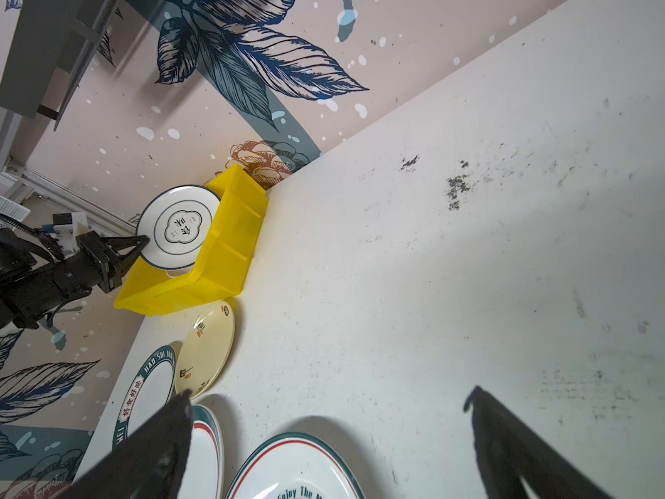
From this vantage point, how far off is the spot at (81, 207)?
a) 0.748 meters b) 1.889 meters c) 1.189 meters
a

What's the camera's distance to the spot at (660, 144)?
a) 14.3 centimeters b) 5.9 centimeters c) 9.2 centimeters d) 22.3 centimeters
d

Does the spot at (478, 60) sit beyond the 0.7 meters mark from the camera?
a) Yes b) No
b

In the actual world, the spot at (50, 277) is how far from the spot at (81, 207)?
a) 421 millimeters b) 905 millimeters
a

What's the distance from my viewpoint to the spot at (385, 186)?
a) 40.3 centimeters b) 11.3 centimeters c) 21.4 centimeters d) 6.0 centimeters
a

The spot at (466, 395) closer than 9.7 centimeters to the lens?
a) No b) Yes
a

